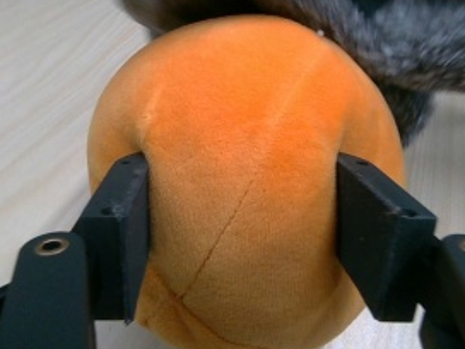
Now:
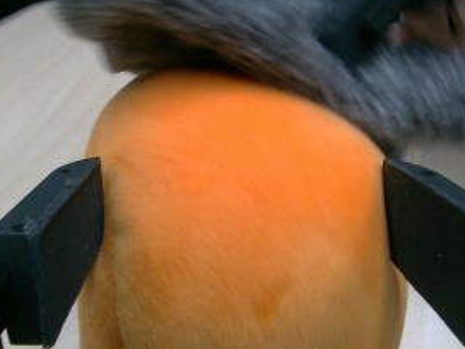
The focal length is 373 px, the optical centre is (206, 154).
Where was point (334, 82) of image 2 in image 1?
moved
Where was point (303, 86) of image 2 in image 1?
moved
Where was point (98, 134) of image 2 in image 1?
[115, 72]
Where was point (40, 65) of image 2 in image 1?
[40, 16]
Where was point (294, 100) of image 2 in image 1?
moved
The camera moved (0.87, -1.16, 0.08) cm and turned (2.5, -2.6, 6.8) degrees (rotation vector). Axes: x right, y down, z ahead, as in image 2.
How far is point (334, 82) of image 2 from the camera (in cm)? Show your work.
Same point in image 1: it moved, so can't triangulate
Depth ≈ 10.9 cm
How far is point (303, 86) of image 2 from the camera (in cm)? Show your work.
Same point in image 1: it moved, so can't triangulate
Depth ≈ 10.7 cm
